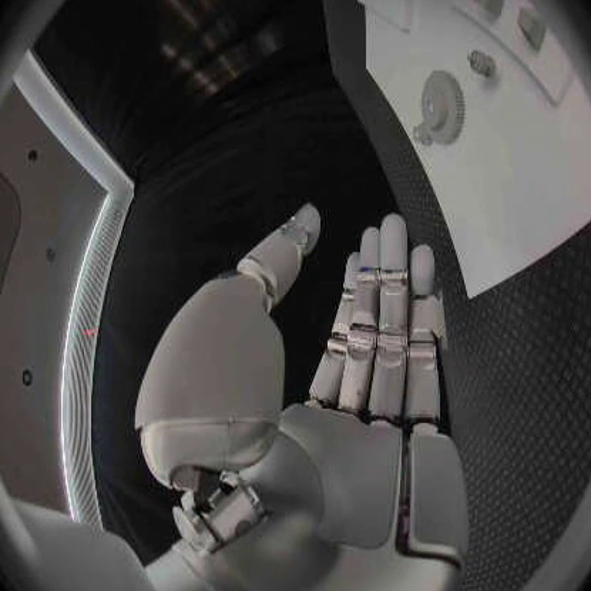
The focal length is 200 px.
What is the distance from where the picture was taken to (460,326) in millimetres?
190

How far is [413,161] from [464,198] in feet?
0.415

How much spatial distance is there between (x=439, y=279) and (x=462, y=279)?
4.9 centimetres

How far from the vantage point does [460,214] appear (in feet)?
0.500

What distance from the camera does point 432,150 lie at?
6.76 inches

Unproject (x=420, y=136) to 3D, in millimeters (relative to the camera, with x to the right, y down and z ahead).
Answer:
(143, -146, 163)

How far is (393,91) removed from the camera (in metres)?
0.208

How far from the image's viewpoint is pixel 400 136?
24.7 cm

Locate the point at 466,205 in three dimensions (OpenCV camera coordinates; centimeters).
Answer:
(17.3, -7.3, 14.1)

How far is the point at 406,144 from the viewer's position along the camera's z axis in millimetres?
238

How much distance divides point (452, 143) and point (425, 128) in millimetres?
33

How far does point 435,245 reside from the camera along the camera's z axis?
0.754 feet

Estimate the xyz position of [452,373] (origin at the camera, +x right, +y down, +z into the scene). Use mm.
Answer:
(228, 92, 217)

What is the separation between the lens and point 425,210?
0.780ft

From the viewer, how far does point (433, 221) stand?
220mm
